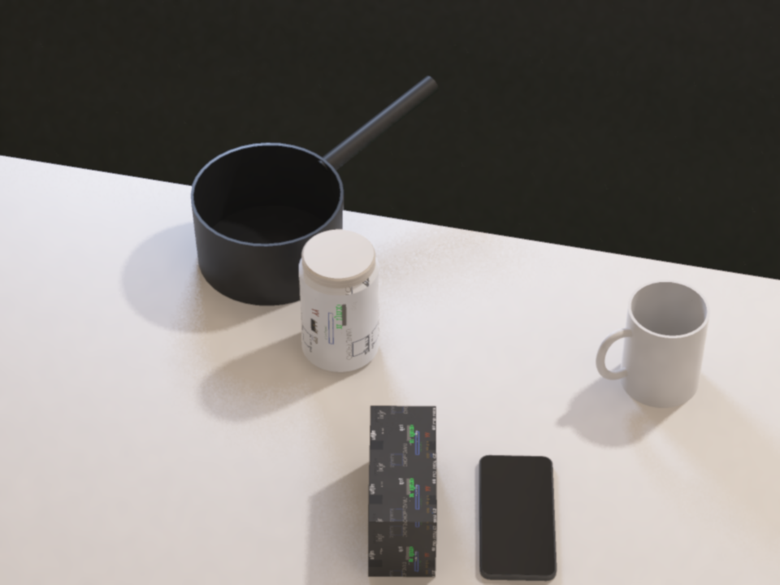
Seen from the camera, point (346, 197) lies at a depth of 9.5 feet.
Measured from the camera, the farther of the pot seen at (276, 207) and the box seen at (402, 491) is the pot.
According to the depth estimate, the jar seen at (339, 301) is 7.3 feet from the camera.
